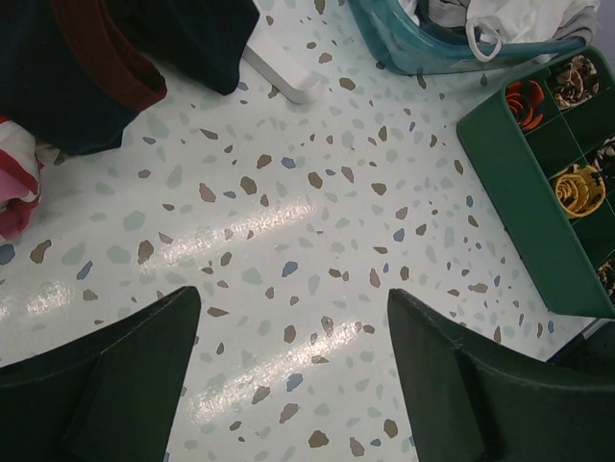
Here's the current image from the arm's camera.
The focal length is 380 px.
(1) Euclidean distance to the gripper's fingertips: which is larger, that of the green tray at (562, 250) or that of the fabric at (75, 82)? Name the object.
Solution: the green tray
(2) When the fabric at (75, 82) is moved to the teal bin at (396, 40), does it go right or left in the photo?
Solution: right
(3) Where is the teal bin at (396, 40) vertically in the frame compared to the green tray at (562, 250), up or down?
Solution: up
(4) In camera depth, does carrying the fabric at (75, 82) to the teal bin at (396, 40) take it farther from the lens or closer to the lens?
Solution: farther
